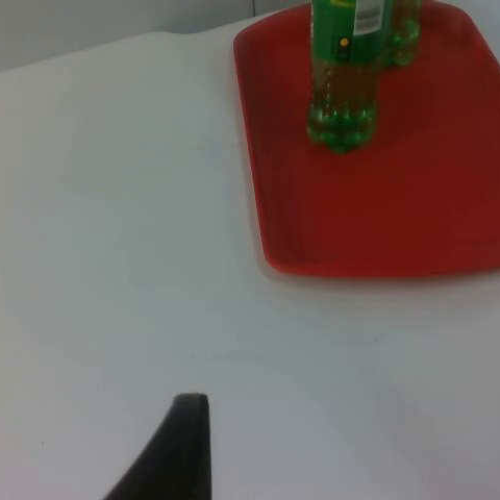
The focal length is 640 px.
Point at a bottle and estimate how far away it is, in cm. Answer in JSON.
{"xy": [350, 28], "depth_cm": 48.4}
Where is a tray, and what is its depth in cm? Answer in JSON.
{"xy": [449, 192], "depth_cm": 54.2}
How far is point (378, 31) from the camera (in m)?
0.492
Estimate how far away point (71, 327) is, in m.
0.480
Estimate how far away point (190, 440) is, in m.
0.096
